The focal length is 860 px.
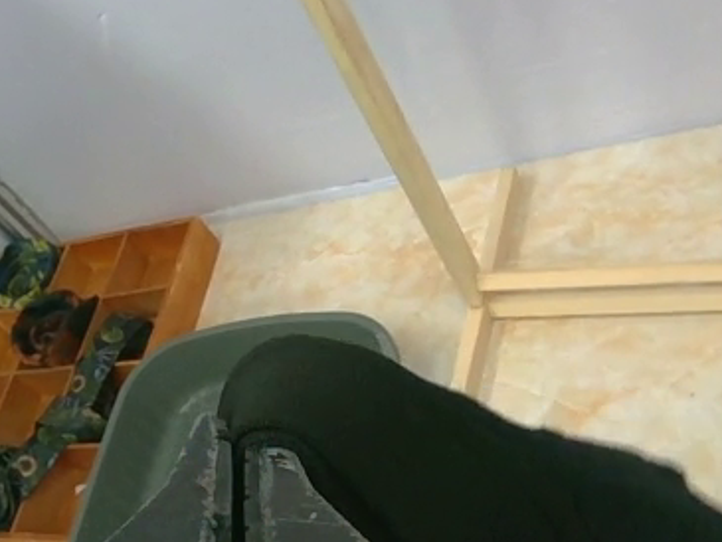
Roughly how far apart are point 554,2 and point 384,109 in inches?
8.23

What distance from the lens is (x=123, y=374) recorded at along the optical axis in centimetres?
75.7

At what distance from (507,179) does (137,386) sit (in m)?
0.362

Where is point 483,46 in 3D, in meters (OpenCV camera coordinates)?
(0.094, -0.176, 0.706)

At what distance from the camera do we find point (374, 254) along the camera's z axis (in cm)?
76.0

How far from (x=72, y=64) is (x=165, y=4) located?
12.3cm

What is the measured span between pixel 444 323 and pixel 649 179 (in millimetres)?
194

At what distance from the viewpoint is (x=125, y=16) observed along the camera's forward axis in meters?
0.725

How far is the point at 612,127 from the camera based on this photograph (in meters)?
0.749

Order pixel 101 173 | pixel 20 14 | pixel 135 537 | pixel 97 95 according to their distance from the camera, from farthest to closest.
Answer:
1. pixel 101 173
2. pixel 97 95
3. pixel 20 14
4. pixel 135 537

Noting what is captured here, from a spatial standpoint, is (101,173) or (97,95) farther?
(101,173)

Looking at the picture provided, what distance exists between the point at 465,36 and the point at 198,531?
0.655 metres

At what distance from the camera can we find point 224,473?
0.111m

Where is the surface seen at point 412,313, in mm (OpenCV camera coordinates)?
(39, 35, 704)

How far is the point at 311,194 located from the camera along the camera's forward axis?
0.840 meters

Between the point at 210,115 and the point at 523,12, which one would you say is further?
the point at 210,115

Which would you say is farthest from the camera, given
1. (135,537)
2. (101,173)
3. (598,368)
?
(101,173)

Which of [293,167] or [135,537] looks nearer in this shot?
[135,537]

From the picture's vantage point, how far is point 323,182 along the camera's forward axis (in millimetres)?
854

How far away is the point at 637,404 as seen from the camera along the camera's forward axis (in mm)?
586

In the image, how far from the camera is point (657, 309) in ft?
2.039

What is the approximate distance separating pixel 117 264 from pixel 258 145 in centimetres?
17.9

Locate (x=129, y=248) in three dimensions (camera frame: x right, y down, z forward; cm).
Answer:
(-23.4, -2.3, 84.4)
